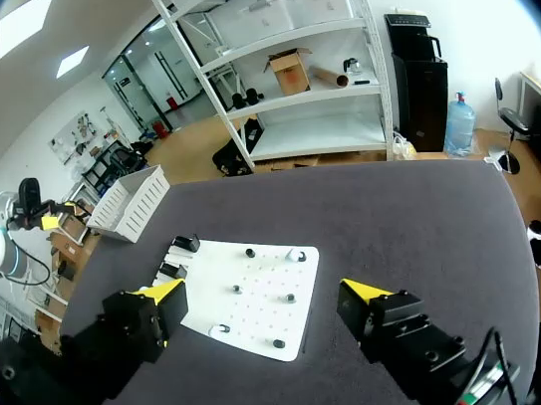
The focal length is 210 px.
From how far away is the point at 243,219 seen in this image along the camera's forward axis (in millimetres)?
388

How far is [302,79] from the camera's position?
3.689 ft

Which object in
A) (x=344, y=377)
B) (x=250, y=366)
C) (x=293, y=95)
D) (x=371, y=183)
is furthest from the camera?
(x=293, y=95)

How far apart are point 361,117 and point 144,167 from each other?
2.439m

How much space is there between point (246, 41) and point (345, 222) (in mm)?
1637

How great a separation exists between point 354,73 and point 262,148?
0.962m

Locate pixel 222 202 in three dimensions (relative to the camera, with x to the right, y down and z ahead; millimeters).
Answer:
(-103, 0, 446)

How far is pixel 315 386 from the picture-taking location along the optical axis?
0.165 meters

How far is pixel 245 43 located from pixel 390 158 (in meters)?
1.386

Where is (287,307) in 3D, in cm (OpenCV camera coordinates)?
(2.2, 13.3, 24.1)

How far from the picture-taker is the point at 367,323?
0.069 m

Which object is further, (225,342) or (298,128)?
(298,128)

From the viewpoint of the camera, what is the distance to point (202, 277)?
32.1cm

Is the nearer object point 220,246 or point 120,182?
point 220,246

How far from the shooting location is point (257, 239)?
0.344 meters

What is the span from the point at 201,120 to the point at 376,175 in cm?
383.0

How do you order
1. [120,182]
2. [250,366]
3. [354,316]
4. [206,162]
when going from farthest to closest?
[206,162], [120,182], [250,366], [354,316]

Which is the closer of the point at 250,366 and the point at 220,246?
the point at 250,366

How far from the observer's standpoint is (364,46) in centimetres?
111.6

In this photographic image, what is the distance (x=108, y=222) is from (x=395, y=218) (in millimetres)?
895

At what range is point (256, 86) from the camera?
1.590m

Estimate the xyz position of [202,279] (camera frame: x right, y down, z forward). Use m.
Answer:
(-0.111, 0.126, 0.318)

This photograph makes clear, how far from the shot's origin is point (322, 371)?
176mm
